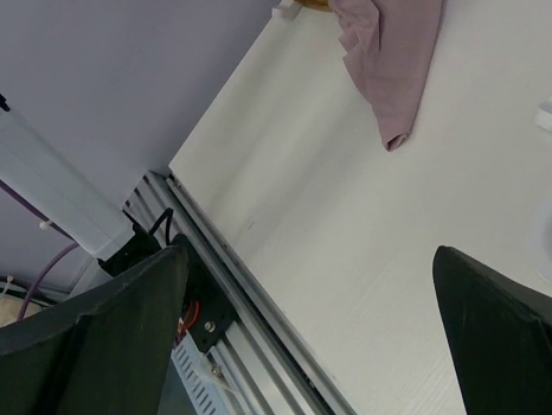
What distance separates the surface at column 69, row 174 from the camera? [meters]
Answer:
0.508
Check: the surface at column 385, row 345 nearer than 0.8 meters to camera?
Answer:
yes
